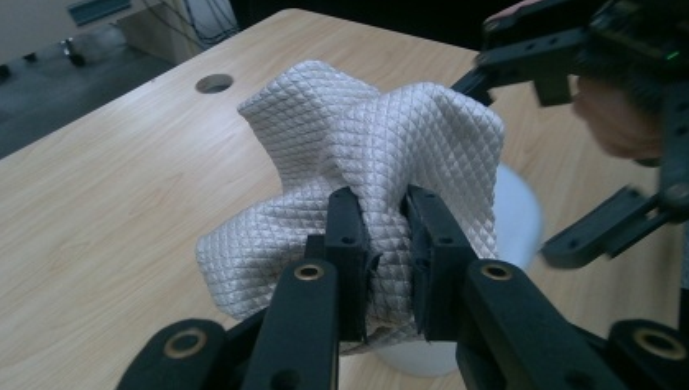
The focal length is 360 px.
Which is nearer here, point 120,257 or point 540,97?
point 540,97

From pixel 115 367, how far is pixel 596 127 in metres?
0.331

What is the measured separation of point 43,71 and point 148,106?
178.8 cm

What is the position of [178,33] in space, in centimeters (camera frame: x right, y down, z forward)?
(-70.7, -68.6, 151.4)

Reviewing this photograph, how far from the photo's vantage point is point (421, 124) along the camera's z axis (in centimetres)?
8.9

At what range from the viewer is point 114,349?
0.800 feet

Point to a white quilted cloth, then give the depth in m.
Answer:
[367,147], 0.086 m

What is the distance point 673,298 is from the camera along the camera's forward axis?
9.90 inches

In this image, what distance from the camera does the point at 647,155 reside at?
0.187 meters

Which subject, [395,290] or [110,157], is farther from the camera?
[110,157]

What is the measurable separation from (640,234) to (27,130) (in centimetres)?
185.9

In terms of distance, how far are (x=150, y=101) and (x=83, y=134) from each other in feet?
0.276

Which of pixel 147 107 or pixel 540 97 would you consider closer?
pixel 540 97

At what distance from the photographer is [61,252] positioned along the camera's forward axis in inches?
11.79

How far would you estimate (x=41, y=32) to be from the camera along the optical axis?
123.8 centimetres

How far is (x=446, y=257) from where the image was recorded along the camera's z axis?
2.80 inches

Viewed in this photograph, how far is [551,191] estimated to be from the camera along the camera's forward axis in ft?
1.058

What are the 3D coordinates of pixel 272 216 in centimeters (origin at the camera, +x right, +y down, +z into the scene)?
(-2.1, 0.6, 10.5)
